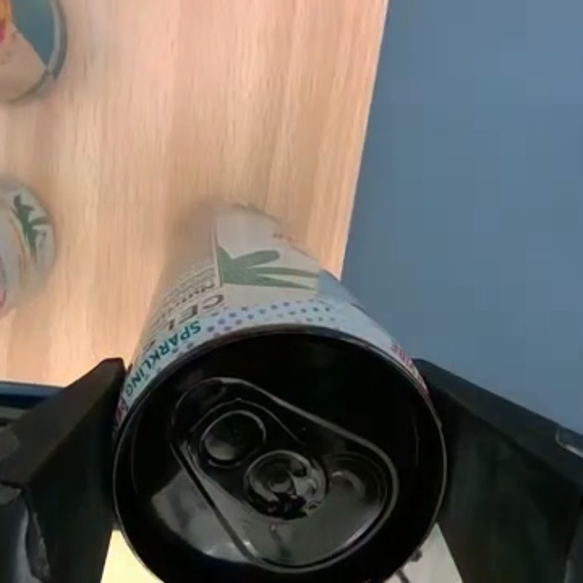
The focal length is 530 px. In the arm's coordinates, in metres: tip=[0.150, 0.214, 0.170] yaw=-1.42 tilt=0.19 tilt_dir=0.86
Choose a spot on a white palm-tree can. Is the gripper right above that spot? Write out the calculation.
White palm-tree can: at (274, 423)
Where the gripper would land: (268, 389)
Gap right in the image ≈ 0.002 m
Gap up in the image ≈ 0.004 m
Image right, in the arm's axes = (cos(yaw), sin(yaw)) = (cos(-1.42), sin(-1.42)) = (0.150, -0.989)
Image up, in the arm's axes = (-sin(yaw), cos(yaw)) = (0.989, 0.150)
Move = gap right · image right + gap up · image up = 0.002 · (0.150, -0.989) + 0.004 · (0.989, 0.150) = (0.004, -0.001) m
Goal = tip + move = (0.150, 0.214) + (0.004, -0.001) = (0.154, 0.213) m
Length of the move = √(0.004² + (-0.001)²) = 0.004 m
Lined up (within 0.02 m)? 0.004 < 0.02, so yes
